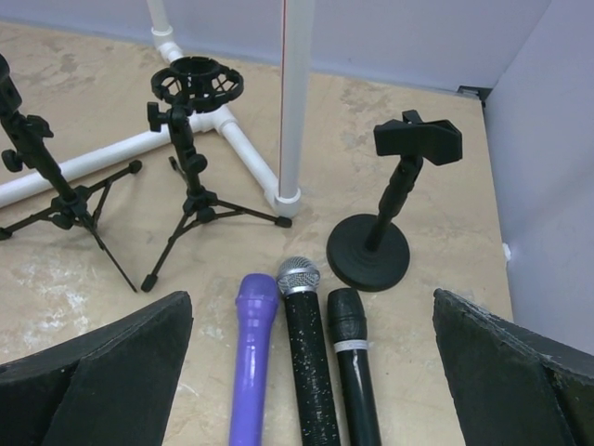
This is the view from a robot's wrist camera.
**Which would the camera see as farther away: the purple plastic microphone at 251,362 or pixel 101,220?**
That would be pixel 101,220.

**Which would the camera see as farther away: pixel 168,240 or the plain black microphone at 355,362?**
That would be pixel 168,240.

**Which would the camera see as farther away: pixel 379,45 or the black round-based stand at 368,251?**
That would be pixel 379,45.

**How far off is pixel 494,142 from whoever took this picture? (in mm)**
Roughly 694 mm from the viewpoint.

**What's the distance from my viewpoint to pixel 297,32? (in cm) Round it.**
Approximately 31 cm.

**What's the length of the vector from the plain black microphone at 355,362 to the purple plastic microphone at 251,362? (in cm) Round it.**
Close to 11 cm.

